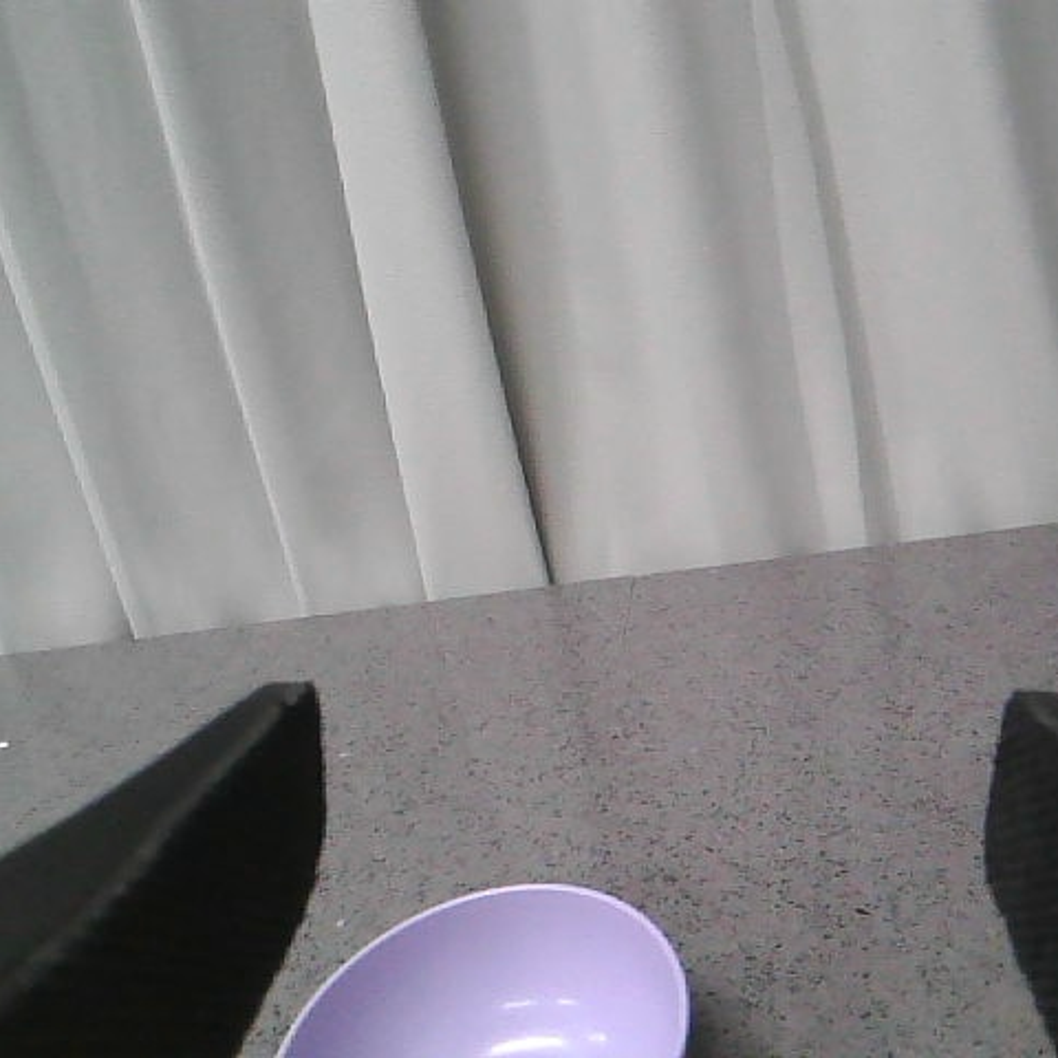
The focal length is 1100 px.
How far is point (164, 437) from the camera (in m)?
0.794
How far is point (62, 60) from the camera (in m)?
0.718
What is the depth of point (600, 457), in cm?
79.4
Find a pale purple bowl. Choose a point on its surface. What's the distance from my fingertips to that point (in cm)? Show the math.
Where the fingertips would meet: pixel (667, 772), depth ≈ 12.0 cm
Pale purple bowl: pixel (519, 970), depth ≈ 40.3 cm
Forward = object depth − fingertip depth = 40.3 − 12.0 = 28.3 cm
Right of the fingertips ≈ -5.3 cm
Down from the fingertips ≈ 14.2 cm
Total distance = √(forward² + right² + down²) = √(28.3² + (-5.3)² + 14.2²) = 32.1 cm
